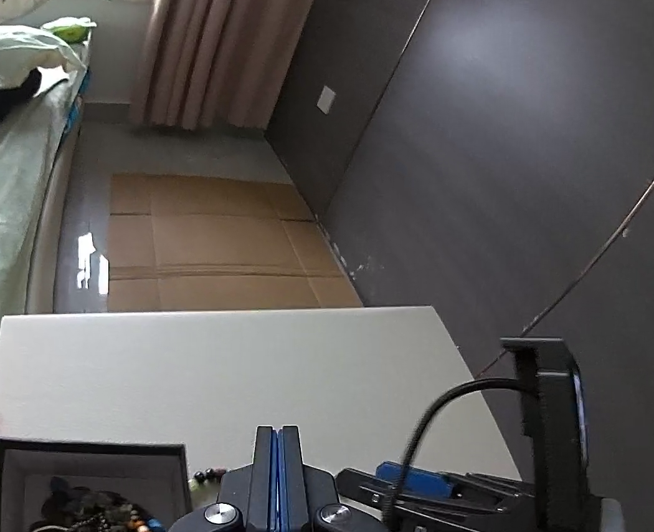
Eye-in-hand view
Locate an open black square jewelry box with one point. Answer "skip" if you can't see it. (89, 502)
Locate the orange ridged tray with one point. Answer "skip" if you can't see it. skip
